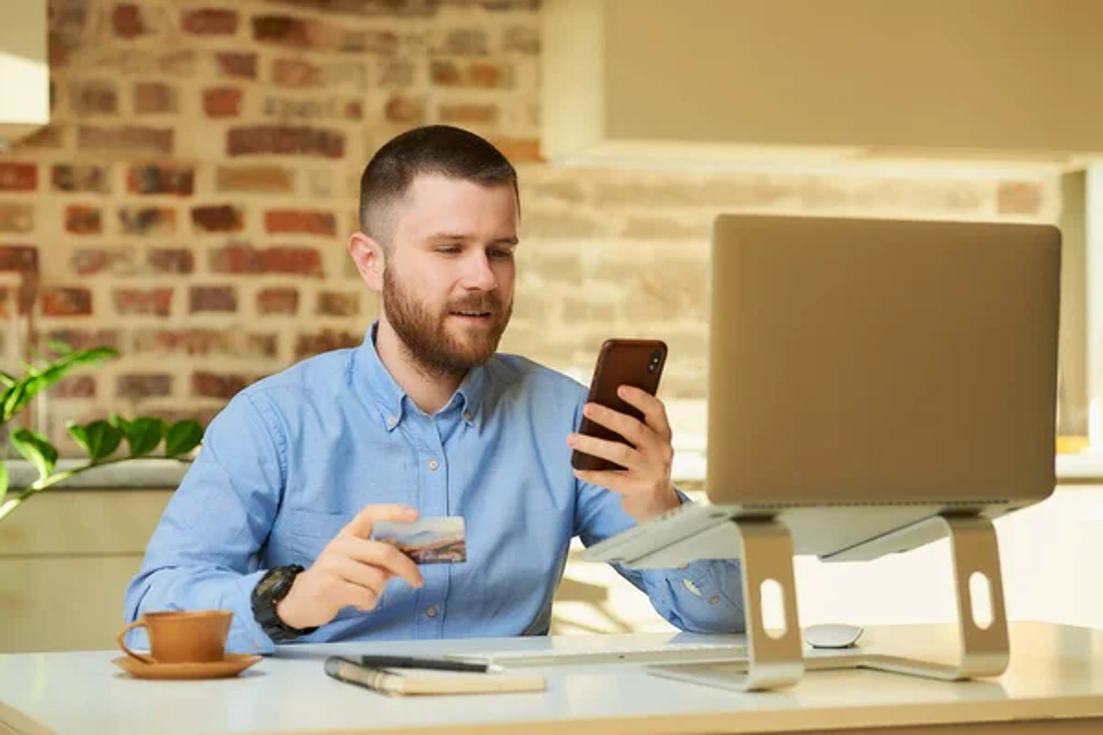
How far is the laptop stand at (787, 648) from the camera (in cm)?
251.4
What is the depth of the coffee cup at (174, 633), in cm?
251.9
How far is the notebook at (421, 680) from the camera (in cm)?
240.9
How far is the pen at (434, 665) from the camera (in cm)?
250.9
